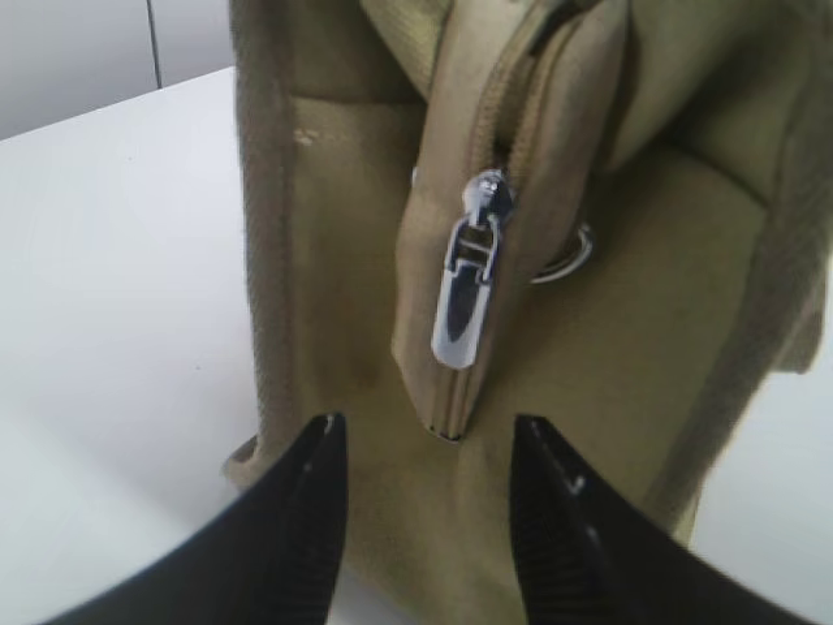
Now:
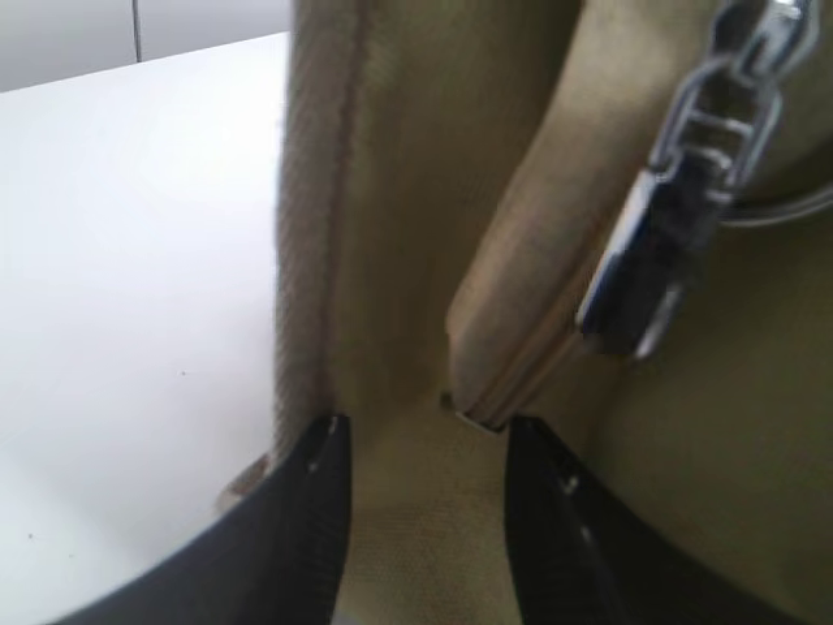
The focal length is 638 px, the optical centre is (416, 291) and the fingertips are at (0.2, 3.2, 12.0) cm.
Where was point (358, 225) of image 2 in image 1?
[302, 278]
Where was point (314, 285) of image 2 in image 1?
[277, 325]
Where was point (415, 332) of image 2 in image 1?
[355, 343]
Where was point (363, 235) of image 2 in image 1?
[307, 284]
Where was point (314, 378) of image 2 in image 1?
[285, 387]
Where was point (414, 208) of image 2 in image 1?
[341, 264]
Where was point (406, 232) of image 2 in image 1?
[338, 279]
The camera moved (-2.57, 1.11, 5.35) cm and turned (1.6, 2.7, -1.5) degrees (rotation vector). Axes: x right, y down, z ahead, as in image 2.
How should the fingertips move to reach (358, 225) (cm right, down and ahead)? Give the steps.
Same point in image 1: (302, 278)
Lens distortion: small
Without the rotation = (302, 278) rotated by (-1.6, -2.7, 1.5) degrees = (271, 292)
Parallax in x = 271 − 358 = -87 px
Pixels from centre = 271 − 416 = -145 px
Depth = (focal length × move right − pixels from centre × move ahead) / parallax = (638 × (-2.57) − (-145) × 5.35) / (-87) = (-1639.66 − (-775.75)) / (-87) = -863.91 / (-87) = 9.9 cm
Right of the camera = (x − centre x) × depth / focal length = (358 − 416) × 9.9 / 638 = -0.9 cm
Down from the camera = (y − centre y) × depth / focal length = (225 − 291) × 9.9 / 638 = -1.0 cm
Offset = (right, down, depth) − fingertips = (-0.9, -1.0, 9.9) − (0.2, 3.2, 12.0) = (-1.1, -4.2, -2.1) cm
Would the fingertips close on that exact spot? no
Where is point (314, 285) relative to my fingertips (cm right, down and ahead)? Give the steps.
Same point in image 1: (277, 325)
Lens distortion: small
Without the rotation = (277, 325) rotated by (-1.6, -2.7, 1.5) degrees = (244, 339)
Parallax in x = 244 − 314 = -70 px
Pixels from centre = 244 − 416 = -172 px
Depth = (focal length × move right − pixels from centre × move ahead) / parallax = (638 × (-2.57) − (-172) × 5.35) / (-70) = (-1639.66 − (-920.2)) / (-70) = -719.46 / (-70) = 10.3 cm
Right of the camera = (x − centre x) × depth / focal length = (314 − 416) × 10.3 / 638 = -1.6 cm
Down from the camera = (y − centre y) × depth / focal length = (285 − 291) × 10.3 / 638 = -0.1 cm
Offset = (right, down, depth) − fingertips = (-1.6, -0.1, 10.3) − (0.2, 3.2, 12.0) = (-1.8, -3.3, -1.7) cm
Would the fingertips close on that exact spot? no
